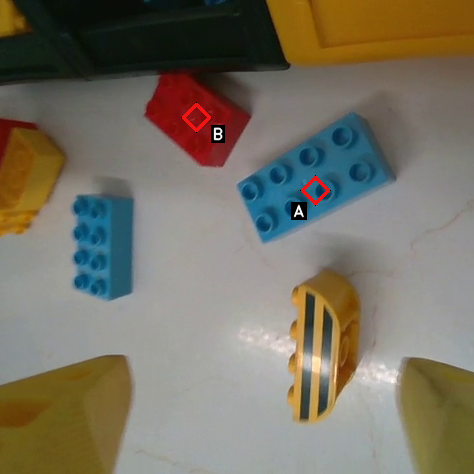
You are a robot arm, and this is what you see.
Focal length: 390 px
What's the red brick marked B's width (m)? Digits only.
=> 0.032
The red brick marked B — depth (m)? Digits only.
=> 0.192
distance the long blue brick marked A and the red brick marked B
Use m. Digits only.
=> 0.074
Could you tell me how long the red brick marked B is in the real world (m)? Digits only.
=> 0.050
